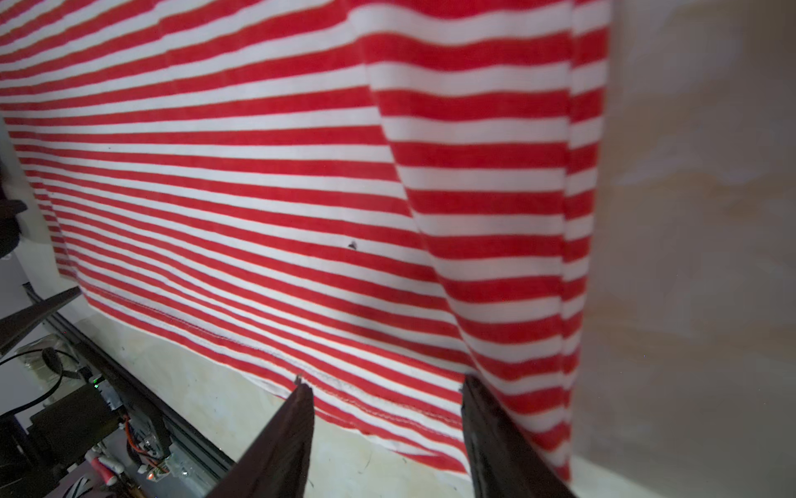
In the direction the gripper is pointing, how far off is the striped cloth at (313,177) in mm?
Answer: 29 mm from the fingertips.
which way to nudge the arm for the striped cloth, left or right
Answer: That's left.
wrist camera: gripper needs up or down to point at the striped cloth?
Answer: Go up to aim at the striped cloth.
